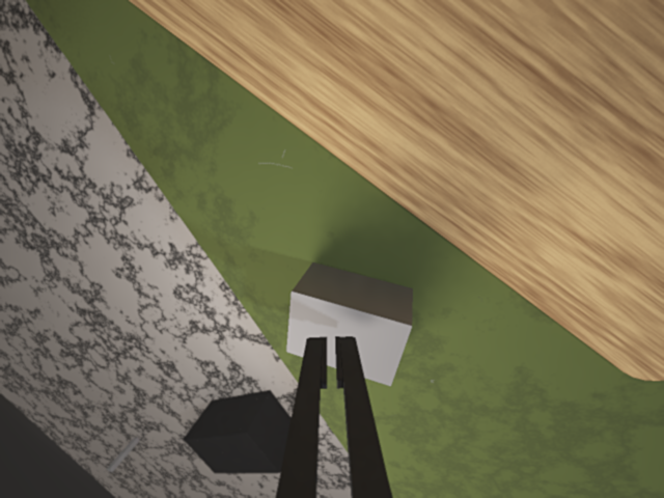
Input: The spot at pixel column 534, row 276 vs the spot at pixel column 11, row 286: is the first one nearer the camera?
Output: yes
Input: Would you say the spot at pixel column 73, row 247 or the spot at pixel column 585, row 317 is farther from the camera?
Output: the spot at pixel column 73, row 247
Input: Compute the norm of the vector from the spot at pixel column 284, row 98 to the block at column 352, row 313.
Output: 10.1 cm
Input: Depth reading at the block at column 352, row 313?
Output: 12.6 cm
